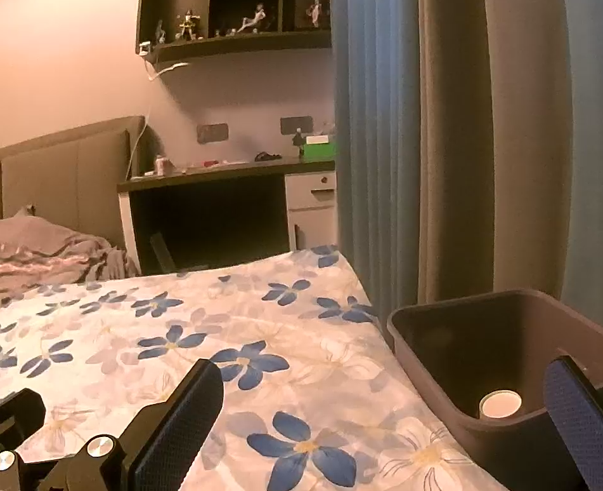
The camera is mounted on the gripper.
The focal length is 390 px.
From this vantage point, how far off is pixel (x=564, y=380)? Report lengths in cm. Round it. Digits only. 8
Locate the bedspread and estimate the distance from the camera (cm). (x=256, y=412), 36 cm
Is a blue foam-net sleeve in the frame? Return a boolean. False
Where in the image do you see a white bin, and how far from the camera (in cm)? Not found.
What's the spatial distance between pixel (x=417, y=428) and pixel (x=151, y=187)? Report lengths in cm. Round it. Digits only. 147
